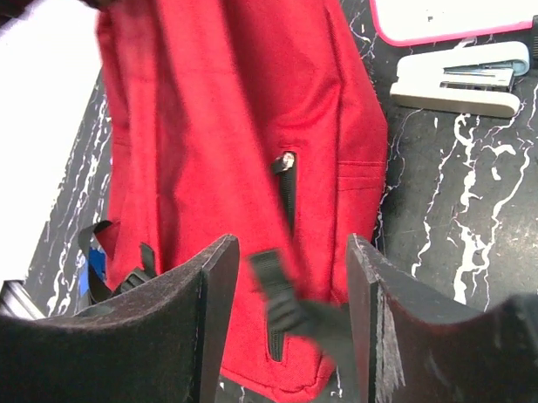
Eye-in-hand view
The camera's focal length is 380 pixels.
Query: If a tape measure were stretched from the black zip at (x=285, y=163) to the white stapler, which way would it unroll in the image, right or left?
Result: Right
Query: If I drag the black zip at (x=285, y=163) straight toward the white stapler, which way does it move in the image, left or right?
Result: Right
Query: Printing this photo line by line beginning at the top, would the white stapler start printing earlier than the black zip at (x=285, y=163)?
Result: Yes
